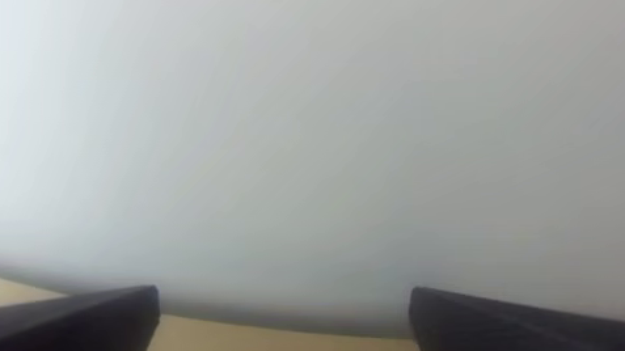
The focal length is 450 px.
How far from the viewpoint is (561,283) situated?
567 mm

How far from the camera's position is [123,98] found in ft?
1.757

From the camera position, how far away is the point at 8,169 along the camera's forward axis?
0.607 m

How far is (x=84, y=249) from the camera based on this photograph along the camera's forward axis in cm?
64.0

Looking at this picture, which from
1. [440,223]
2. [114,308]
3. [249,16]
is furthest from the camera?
[440,223]

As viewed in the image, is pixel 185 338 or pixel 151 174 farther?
pixel 151 174

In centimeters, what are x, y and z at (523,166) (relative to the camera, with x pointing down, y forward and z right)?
(-1.1, 51.2, 26.0)

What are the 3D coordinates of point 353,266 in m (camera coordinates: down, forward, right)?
(0.120, 0.588, 0.054)

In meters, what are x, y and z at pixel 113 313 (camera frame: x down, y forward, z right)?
(0.029, 0.085, -0.041)

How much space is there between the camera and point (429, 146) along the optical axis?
0.516 meters

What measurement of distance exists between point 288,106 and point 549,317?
0.466 m

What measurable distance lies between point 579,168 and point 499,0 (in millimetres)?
235

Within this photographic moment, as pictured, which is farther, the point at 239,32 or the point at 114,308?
the point at 239,32

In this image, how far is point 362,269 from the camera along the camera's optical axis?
58.8 cm

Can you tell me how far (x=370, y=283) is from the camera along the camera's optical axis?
59.6 cm

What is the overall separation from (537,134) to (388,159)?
18.8cm

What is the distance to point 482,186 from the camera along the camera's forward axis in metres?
0.527

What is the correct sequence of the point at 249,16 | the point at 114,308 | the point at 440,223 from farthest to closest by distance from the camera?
the point at 440,223
the point at 249,16
the point at 114,308

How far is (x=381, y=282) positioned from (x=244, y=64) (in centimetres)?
33.3

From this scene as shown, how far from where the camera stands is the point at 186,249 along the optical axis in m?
0.611

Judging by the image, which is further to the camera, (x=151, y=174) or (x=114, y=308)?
(x=151, y=174)

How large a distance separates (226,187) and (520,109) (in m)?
0.376

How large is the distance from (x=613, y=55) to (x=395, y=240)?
368 millimetres
